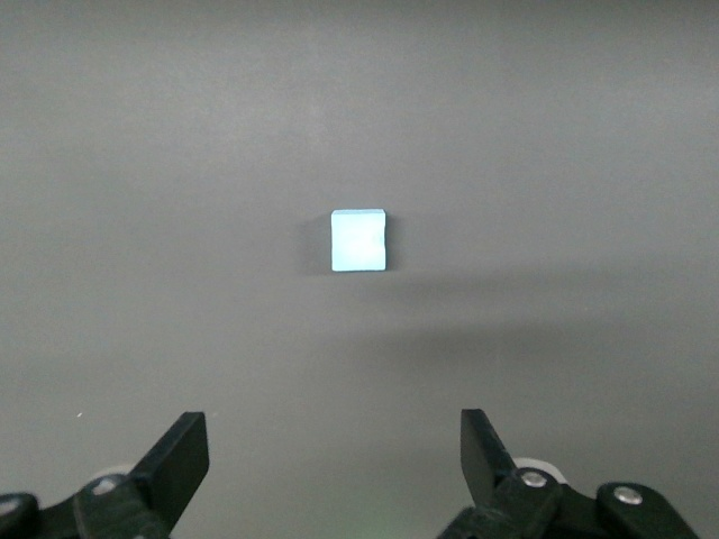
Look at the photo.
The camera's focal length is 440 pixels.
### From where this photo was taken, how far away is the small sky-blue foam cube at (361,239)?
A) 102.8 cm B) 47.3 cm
B

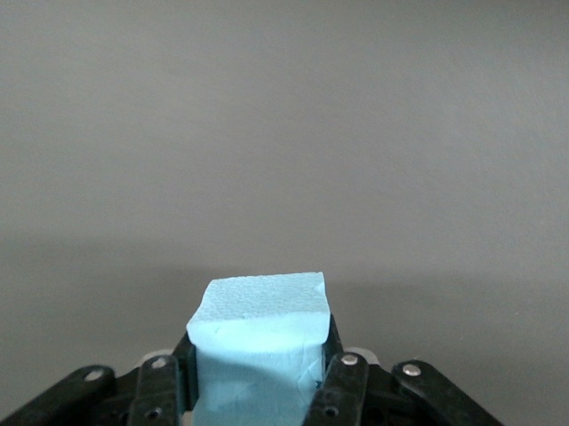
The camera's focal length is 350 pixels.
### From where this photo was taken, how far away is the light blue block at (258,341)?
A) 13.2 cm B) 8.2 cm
A

